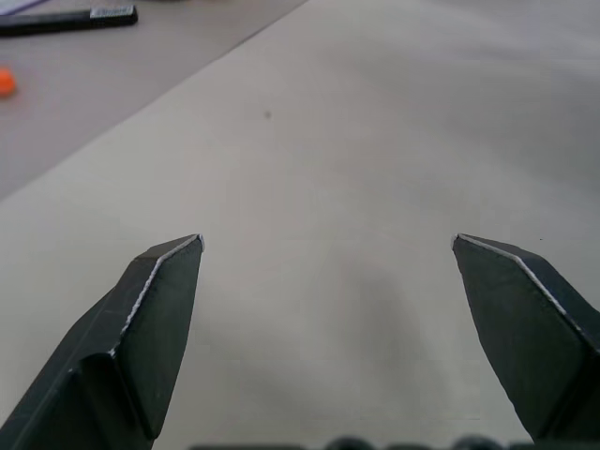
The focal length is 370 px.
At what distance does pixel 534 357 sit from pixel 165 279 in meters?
0.072

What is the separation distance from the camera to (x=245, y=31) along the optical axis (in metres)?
0.306

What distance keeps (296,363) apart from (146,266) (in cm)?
7.4

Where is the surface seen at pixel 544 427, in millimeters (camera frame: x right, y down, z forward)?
(44, 37, 66)

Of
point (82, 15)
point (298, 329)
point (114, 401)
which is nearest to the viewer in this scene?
point (114, 401)

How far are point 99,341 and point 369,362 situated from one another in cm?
9.5

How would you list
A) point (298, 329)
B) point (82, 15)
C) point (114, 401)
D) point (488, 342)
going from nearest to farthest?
1. point (114, 401)
2. point (488, 342)
3. point (298, 329)
4. point (82, 15)

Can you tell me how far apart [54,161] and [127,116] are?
51mm

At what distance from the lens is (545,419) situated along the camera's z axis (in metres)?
0.066

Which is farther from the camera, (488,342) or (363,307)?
(363,307)

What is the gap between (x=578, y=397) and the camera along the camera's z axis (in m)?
0.060

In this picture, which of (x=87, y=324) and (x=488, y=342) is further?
(x=488, y=342)

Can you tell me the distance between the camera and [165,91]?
0.826 ft

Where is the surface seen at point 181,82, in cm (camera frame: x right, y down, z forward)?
(-8.4, -9.9, 25.8)

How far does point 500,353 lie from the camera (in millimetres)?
79

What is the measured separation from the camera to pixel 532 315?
0.068 m

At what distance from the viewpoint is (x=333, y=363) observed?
0.128 m

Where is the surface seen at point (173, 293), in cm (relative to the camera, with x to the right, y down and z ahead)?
(-2.7, 1.5, 7.9)

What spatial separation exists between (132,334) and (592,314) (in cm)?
7.7

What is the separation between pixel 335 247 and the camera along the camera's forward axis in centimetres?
16.2

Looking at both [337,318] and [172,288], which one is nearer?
[172,288]

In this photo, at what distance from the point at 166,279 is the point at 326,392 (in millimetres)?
74

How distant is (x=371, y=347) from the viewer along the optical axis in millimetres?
131
